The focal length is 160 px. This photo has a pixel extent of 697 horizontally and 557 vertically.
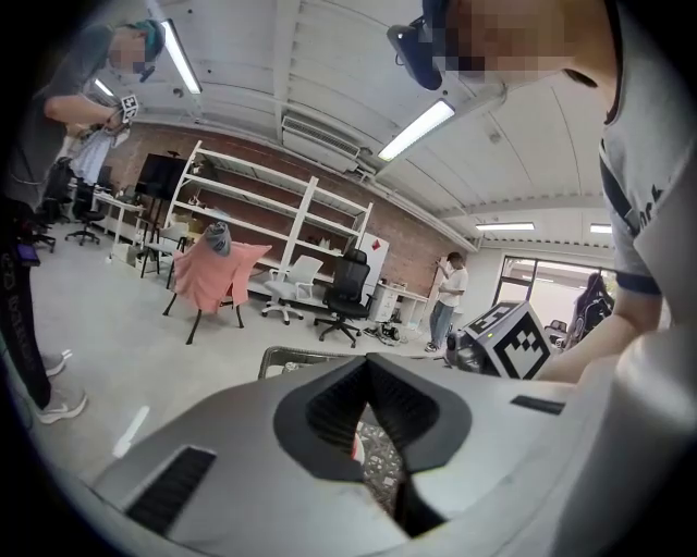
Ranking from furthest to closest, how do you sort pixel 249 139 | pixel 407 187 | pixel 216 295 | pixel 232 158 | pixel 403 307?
pixel 403 307 > pixel 407 187 > pixel 249 139 > pixel 232 158 > pixel 216 295

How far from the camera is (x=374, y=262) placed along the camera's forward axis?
273.0 centimetres

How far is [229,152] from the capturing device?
201.2 cm

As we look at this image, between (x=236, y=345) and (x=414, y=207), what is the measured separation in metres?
3.58

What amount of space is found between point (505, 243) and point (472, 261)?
1.16 metres

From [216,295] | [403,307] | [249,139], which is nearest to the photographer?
[216,295]

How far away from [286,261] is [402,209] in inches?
107.20

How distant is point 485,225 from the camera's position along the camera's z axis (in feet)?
8.86

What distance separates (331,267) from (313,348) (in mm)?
1676

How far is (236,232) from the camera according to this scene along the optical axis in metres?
2.29

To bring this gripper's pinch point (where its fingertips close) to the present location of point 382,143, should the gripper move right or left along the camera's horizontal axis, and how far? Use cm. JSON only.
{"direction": "right", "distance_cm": 39.4}

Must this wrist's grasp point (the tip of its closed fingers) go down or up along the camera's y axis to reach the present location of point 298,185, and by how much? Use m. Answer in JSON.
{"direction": "up", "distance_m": 1.410}

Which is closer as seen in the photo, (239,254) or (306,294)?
(239,254)

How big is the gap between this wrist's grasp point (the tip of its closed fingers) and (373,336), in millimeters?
2355

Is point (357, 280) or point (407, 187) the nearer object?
point (357, 280)

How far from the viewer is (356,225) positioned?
291.3 cm

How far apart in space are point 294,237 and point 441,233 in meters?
3.72

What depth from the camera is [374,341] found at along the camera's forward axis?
7.103ft

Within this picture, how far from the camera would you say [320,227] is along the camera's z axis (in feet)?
9.20

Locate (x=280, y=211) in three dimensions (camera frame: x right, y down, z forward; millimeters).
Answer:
(-1235, -1046, 2426)

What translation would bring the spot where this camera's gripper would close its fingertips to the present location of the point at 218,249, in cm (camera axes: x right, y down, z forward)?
(-81.0, -20.4, 67.0)

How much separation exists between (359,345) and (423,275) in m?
2.79

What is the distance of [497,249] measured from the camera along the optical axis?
3.82 metres

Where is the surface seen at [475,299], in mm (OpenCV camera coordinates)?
(3448, 707, 4084)

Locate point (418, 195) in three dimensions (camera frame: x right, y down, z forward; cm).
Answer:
(138.7, -178.0, 327.3)

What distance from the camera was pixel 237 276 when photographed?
43.93 inches

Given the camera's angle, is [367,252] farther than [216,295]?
Yes
